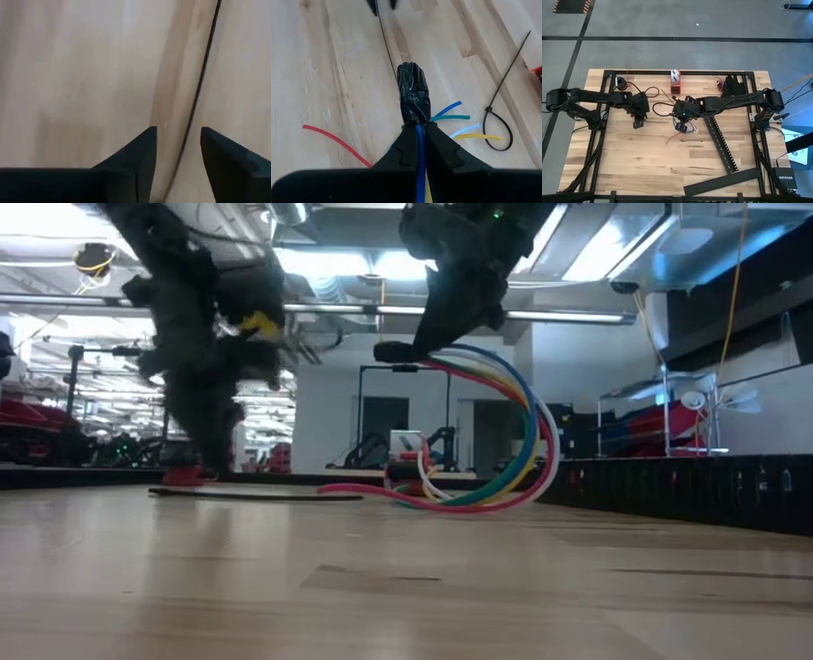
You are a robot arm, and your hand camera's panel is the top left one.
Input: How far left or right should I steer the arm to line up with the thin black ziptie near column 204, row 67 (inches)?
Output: right by 0.7 in
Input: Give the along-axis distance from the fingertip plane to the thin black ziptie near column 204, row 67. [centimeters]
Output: about 3.2 cm
